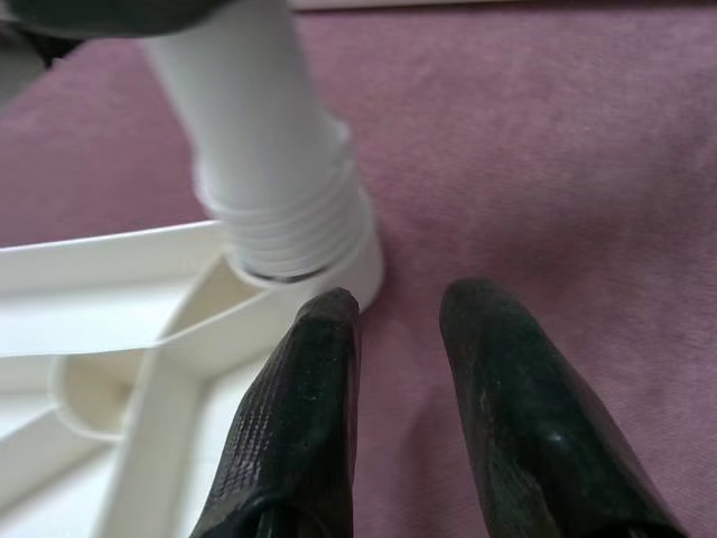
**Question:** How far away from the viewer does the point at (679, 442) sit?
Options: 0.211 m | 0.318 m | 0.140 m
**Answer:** 0.140 m

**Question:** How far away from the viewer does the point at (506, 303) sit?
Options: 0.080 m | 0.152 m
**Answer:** 0.080 m

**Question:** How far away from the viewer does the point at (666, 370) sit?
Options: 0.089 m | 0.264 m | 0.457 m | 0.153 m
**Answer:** 0.153 m

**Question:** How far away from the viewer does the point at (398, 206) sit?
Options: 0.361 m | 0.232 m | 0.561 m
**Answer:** 0.232 m

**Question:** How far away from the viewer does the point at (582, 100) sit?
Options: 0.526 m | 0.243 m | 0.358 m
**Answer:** 0.243 m

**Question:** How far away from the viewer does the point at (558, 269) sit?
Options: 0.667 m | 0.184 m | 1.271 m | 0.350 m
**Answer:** 0.184 m

